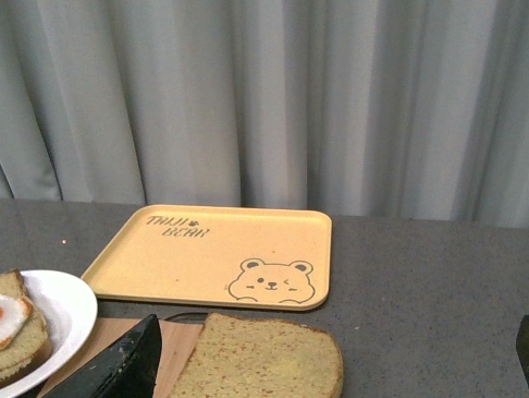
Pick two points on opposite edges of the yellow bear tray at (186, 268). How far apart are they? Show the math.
True size ~ 31.6 cm
Edges: (102, 251), (330, 262)
Size in pixels = sqrt((330 - 102)**2 + (262 - 251)**2) = 228 px
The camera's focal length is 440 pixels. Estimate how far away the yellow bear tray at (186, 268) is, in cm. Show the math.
Distance from the camera = focal length * true size / size in pixels = 440 * 31.6 / 228 = 61.0 cm
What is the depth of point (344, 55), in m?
0.610
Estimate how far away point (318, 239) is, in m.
0.643
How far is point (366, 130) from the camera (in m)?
0.640
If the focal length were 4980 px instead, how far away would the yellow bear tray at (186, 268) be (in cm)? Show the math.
Distance from the camera = focal length * true size / size in pixels = 4980 * 31.6 / 228 = 690.2 cm
